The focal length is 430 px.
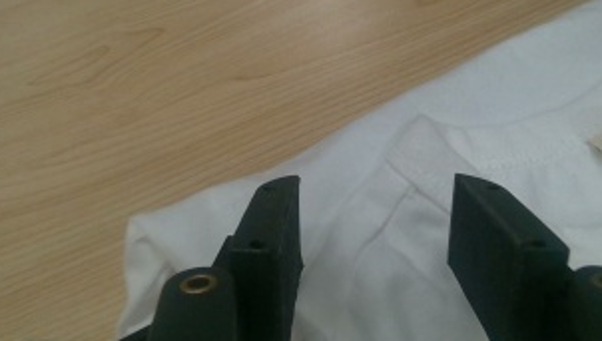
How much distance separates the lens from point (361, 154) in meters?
0.15

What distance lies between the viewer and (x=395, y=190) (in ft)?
0.43

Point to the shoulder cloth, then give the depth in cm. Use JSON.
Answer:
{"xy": [377, 276], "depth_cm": 11.8}

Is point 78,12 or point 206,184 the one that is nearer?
point 206,184

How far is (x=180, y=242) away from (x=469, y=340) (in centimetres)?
8.0

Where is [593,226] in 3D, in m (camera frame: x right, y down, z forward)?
(0.089, 0.017, 0.125)

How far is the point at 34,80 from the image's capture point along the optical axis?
19.6 cm

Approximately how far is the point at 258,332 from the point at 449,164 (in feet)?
0.29

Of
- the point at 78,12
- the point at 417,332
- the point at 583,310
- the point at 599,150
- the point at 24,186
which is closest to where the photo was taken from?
the point at 583,310

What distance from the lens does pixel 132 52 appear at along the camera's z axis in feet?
0.66

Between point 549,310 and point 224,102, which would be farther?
point 224,102

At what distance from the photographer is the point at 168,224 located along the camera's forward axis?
0.451ft

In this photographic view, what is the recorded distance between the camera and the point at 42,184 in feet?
0.54

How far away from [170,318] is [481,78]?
0.15 meters

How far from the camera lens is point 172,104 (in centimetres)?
17.9

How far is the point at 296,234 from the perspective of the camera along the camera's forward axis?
0.10m

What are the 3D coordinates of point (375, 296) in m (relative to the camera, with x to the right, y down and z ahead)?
(0.021, 0.035, 0.120)

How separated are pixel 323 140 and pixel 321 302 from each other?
66mm
